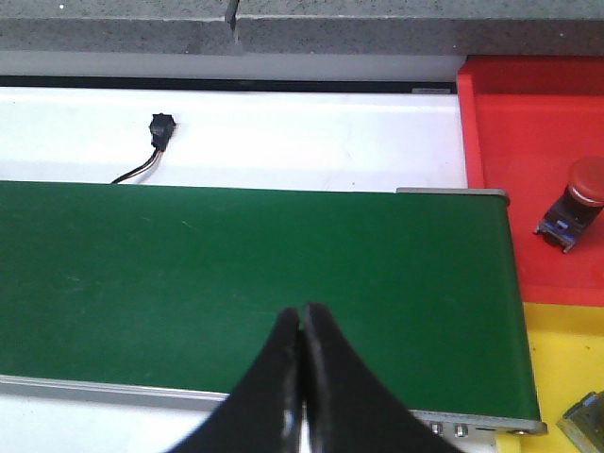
**Would a person facing the camera need to reach to their left to get the yellow tray near 564,332?**
yes

**Relative to the red button near 586,175, does the gripper go away from or toward it when sliding slightly right in the camera's view?**
toward

